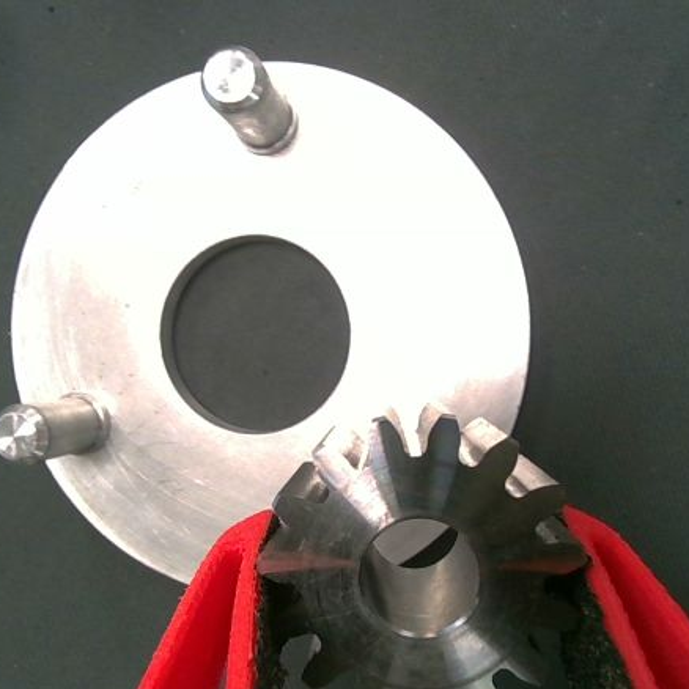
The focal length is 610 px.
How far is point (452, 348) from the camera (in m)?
0.144
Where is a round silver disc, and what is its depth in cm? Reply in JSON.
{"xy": [373, 189], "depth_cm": 14.5}
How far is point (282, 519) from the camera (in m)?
0.076
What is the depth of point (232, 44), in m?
0.155
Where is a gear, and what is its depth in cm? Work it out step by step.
Location: (425, 625)
Edge pixels: (302, 615), (561, 522)
Size in the image = sqrt((561 - 302)**2 + (615 - 522)**2) = 275 px
Real size ~ 3.5 cm
Distance = focal length * real size / size in the image = 610 * 3.5 / 275 = 7.8 cm
